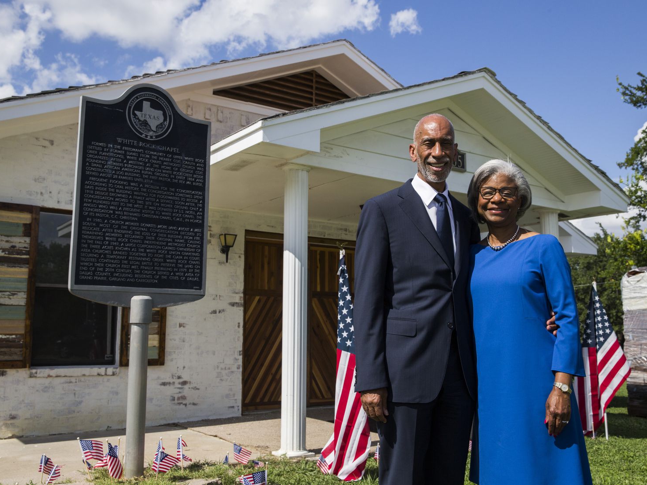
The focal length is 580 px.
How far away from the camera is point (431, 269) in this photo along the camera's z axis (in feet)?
8.67

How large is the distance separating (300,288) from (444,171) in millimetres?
3546

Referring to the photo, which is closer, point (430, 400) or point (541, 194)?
point (430, 400)

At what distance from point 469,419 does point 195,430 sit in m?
5.59

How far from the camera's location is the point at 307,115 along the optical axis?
5980 mm

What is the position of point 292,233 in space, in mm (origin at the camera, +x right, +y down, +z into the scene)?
(-333, -98, 6312)

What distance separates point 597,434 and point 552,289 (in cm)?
616

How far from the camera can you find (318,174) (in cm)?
697

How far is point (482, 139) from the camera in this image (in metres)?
8.30

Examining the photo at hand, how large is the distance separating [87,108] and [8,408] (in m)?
4.06

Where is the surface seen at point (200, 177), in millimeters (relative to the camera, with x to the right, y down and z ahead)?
(-1117, -593, 5294)

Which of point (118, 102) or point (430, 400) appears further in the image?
point (118, 102)

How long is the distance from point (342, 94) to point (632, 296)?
6.12 meters

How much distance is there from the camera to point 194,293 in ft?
17.2

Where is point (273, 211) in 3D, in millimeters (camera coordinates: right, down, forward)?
(-784, -497, 9203)

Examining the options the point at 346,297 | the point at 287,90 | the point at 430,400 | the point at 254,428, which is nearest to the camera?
the point at 430,400

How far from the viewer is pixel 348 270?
10.6m

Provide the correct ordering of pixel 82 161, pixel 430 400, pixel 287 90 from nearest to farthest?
pixel 430 400, pixel 82 161, pixel 287 90

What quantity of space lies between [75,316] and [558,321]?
665 centimetres

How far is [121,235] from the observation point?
4.90 meters

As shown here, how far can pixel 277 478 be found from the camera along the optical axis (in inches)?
201

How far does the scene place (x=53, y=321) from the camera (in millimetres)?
7406

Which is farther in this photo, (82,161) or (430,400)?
(82,161)
